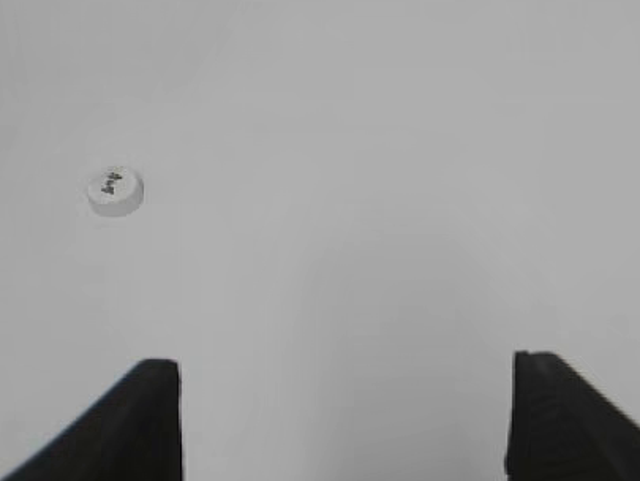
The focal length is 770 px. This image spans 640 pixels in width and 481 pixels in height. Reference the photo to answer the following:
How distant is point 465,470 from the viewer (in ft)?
1.203

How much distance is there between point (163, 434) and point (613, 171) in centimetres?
42.7

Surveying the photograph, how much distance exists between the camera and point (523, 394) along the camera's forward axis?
0.109m

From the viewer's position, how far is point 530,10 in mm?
570

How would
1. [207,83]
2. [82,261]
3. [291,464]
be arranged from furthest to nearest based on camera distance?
[207,83] > [82,261] > [291,464]

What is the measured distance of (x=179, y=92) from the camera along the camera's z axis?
51.7 centimetres

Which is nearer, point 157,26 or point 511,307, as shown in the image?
point 511,307

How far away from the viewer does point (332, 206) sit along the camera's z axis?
0.461 meters

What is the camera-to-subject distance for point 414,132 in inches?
19.57

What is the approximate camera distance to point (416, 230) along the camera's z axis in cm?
45.0

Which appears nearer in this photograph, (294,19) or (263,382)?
(263,382)

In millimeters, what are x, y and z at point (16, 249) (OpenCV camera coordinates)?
(-168, 5, 442)

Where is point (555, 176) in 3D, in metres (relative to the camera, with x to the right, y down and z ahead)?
(0.145, -0.040, 0.474)

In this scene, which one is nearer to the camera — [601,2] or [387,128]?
[387,128]

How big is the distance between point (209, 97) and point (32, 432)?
9.40 inches

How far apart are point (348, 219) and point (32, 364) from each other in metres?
0.186

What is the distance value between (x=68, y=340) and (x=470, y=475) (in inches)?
8.42

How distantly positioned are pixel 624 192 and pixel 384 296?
16.7 centimetres

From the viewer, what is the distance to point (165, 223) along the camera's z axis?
1.486ft

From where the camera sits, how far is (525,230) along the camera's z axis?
44.9 cm

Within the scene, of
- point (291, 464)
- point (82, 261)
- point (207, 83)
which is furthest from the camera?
point (207, 83)

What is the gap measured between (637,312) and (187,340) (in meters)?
0.243

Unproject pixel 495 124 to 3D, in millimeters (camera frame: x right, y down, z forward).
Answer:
(114, -76, 501)
